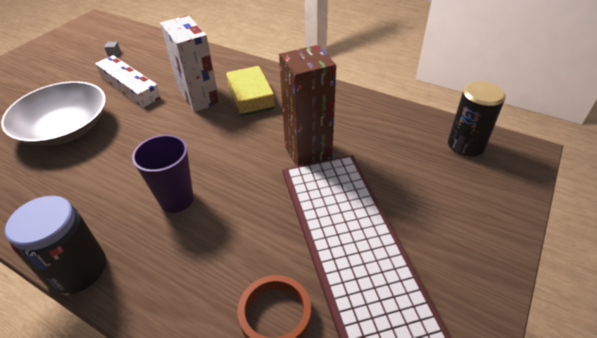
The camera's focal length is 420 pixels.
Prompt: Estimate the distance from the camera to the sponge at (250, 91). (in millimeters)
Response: 840

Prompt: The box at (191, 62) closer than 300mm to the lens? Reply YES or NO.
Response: NO

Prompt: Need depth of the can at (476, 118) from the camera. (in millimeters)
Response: 682

